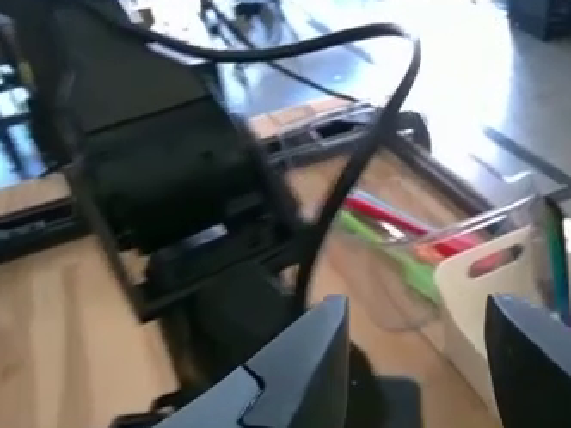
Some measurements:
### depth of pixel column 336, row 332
8.7 centimeters

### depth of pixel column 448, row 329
42.6 centimeters

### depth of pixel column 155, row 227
26.5 centimeters

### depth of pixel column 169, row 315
25.1 centimeters

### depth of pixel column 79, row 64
29.6 centimeters

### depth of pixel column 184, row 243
26.3 centimeters

